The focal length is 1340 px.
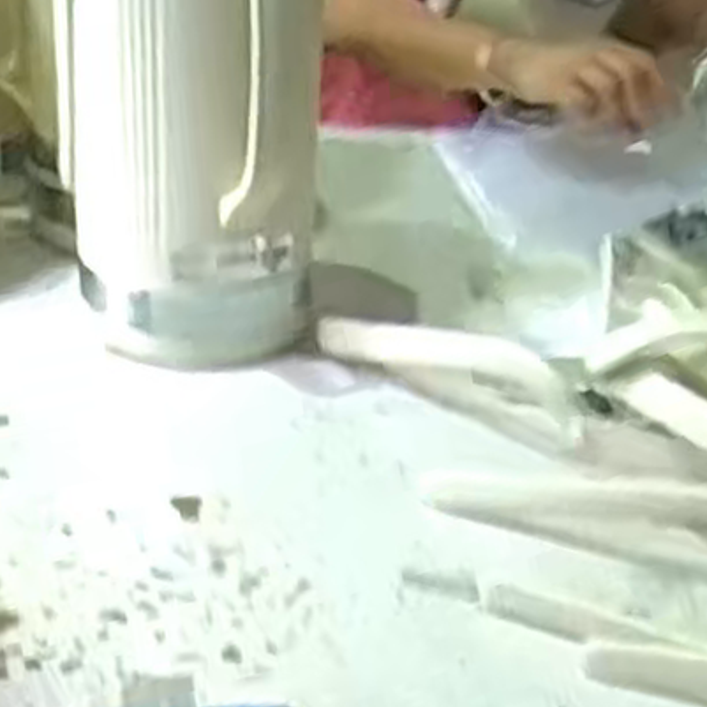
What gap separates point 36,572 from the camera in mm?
671

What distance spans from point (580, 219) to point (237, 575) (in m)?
0.451

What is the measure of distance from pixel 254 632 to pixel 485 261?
1.476ft

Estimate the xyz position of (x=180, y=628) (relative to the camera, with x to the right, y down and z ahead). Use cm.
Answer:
(-8.3, 13.3, 63.8)

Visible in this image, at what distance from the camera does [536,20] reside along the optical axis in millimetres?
1279

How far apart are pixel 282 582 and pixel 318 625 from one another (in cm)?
3.9

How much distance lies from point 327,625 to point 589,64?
0.635m

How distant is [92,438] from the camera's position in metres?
0.784

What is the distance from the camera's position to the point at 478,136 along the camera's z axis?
123.6 centimetres

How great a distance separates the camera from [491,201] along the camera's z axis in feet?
3.606

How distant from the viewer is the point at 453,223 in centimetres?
108.7

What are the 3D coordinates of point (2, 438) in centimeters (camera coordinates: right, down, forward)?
(-20.3, 4.9, 77.7)

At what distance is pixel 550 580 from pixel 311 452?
0.174m

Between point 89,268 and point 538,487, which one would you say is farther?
point 89,268

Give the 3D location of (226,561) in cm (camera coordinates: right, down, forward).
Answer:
(-6.6, 10.8, 68.9)

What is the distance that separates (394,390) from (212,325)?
4.85 inches

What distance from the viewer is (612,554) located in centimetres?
73.0

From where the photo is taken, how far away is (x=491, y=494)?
765 mm

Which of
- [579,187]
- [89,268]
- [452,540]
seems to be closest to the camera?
[452,540]

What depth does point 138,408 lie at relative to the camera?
32.34 inches

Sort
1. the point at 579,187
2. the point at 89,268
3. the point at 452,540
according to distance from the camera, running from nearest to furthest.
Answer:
the point at 452,540
the point at 89,268
the point at 579,187

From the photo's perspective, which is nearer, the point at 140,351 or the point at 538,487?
the point at 538,487
